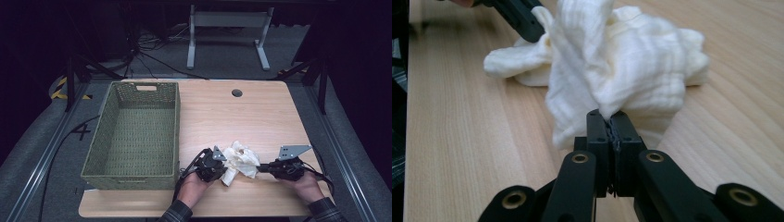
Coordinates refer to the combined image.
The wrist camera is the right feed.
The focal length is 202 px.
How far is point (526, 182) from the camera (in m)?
0.131
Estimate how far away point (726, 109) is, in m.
0.142
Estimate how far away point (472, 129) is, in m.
0.159
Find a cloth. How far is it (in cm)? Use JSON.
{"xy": [622, 59], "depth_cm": 9.4}
